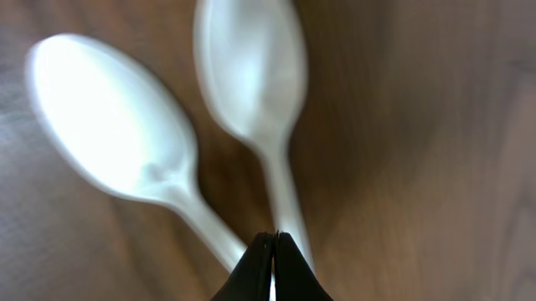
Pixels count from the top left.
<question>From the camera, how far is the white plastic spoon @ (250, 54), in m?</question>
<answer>0.104 m</answer>
